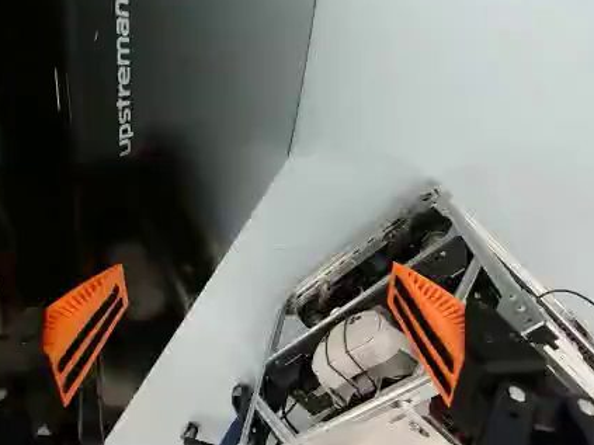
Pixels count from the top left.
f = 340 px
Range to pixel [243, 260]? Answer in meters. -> About 1.054 meters.
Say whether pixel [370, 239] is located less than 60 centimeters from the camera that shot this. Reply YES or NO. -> NO.
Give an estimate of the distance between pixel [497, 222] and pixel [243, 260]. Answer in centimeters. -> About 68.6 centimeters.
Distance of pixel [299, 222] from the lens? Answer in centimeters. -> About 97.0 centimeters.
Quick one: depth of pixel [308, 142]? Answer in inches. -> About 34.4 inches.
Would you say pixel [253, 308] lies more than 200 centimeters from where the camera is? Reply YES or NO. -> NO.
